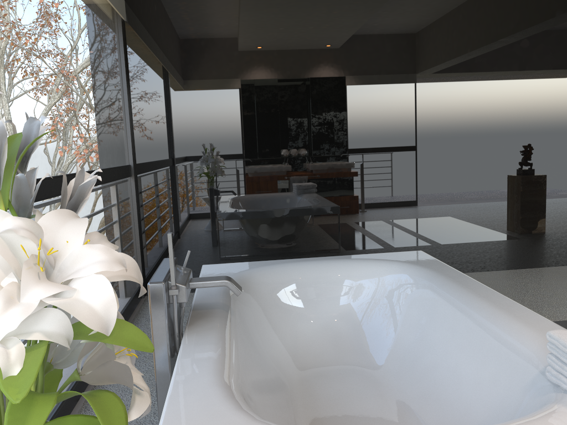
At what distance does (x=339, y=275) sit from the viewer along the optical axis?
9.07 ft

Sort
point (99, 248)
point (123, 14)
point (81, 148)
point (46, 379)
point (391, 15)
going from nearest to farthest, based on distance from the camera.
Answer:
point (99, 248), point (46, 379), point (123, 14), point (391, 15), point (81, 148)

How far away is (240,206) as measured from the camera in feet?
13.2

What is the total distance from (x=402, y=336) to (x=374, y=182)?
1.86 metres

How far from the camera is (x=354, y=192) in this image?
13.5ft

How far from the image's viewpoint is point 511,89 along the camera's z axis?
163 inches

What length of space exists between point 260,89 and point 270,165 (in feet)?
1.99

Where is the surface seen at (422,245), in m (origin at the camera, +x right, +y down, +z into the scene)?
(1.20, 0.33, 4.23)

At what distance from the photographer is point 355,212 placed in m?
4.14

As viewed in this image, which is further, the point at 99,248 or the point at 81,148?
the point at 81,148

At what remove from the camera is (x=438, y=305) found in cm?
227

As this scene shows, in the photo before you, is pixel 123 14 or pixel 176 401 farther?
pixel 123 14

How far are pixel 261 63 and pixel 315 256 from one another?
64.7 inches

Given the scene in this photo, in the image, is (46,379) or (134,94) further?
(134,94)

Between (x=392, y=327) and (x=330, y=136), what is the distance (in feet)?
6.29

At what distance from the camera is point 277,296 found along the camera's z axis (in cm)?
267

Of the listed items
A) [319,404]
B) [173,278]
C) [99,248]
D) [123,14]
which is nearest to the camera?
[99,248]

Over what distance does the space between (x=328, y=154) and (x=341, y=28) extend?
101 centimetres

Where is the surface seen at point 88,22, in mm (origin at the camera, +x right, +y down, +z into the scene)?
(-2319, -2207, 5849)

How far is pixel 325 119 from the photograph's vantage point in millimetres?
4016

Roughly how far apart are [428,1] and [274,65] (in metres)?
1.36

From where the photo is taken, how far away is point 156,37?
12.5ft

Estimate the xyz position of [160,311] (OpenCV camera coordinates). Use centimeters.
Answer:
(-43, 37, 174)
